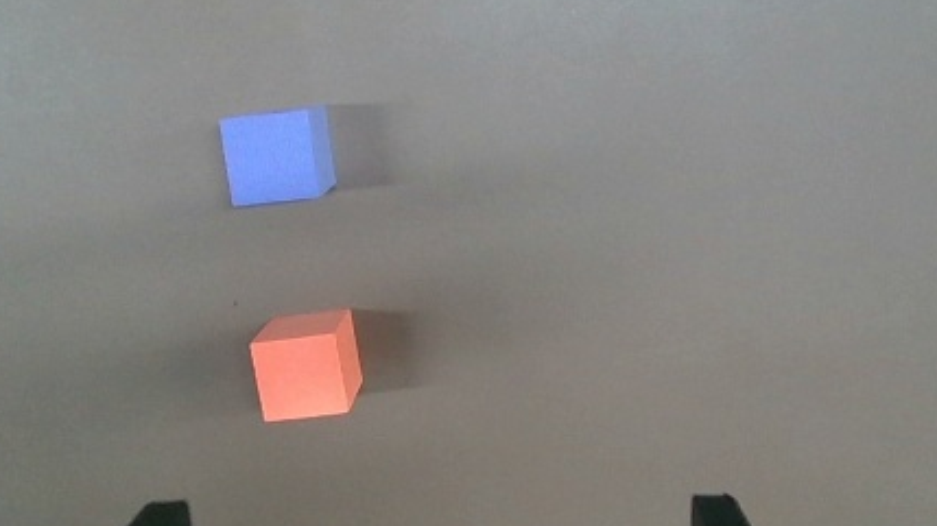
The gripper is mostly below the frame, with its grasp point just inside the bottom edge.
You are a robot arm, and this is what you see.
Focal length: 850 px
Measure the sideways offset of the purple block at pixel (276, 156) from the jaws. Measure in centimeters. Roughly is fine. Left by 13 centimeters.
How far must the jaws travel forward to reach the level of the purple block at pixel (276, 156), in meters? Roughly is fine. 0.41 meters.
